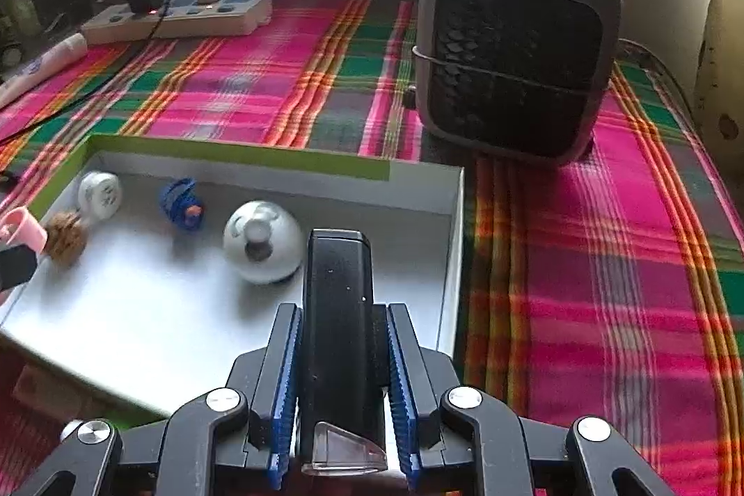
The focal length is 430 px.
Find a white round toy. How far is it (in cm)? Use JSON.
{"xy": [264, 243], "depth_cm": 20.3}
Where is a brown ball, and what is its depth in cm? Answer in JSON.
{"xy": [67, 236], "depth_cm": 21.0}
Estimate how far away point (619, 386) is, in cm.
15.7
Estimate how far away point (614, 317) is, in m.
0.182
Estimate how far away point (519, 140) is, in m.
0.239
